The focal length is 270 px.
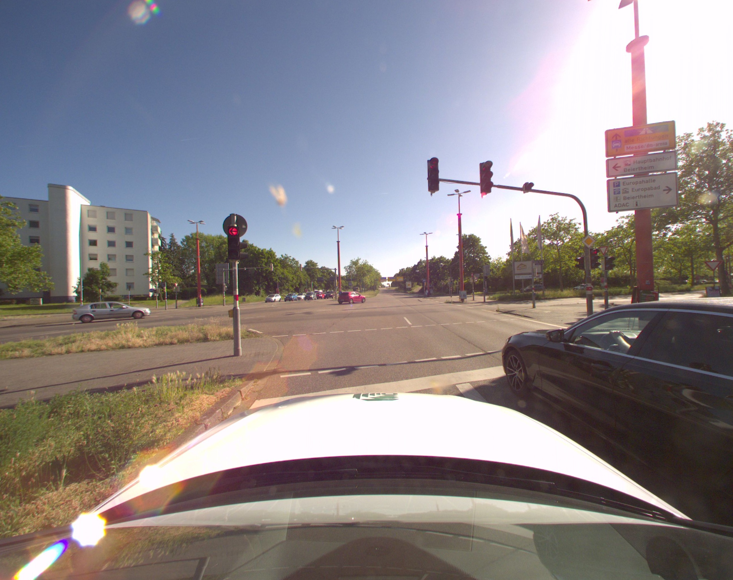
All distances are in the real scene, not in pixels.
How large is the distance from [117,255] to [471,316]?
69015mm

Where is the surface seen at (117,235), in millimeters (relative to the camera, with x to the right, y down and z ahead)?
(-50672, -10355, 54635)

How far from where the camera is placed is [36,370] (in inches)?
239

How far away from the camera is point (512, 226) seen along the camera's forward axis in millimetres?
34621

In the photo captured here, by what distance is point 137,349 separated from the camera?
8.14 m

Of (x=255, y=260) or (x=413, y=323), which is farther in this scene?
(x=255, y=260)

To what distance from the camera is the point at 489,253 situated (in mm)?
65229

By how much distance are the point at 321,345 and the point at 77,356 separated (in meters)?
6.65

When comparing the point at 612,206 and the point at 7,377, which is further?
the point at 612,206

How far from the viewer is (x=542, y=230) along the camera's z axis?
33640 mm

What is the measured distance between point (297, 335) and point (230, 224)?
4539mm

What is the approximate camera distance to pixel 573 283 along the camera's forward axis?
70986mm

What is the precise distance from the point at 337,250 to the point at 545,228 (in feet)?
104

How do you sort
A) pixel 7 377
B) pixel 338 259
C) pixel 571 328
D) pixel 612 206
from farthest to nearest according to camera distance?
pixel 338 259
pixel 612 206
pixel 7 377
pixel 571 328

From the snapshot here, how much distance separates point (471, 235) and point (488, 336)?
62572 mm

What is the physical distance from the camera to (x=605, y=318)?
2.74 metres

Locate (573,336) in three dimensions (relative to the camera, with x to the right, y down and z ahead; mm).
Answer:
(2200, 515, 2988)

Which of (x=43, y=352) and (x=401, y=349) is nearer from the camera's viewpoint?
(x=401, y=349)

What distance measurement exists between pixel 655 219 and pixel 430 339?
28.7 metres

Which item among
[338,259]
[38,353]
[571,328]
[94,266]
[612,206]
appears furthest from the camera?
[94,266]

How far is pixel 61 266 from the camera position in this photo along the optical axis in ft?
156

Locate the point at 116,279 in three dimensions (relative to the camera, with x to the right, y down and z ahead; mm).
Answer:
(-50540, -1713, 54363)

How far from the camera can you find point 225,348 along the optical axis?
7707 millimetres
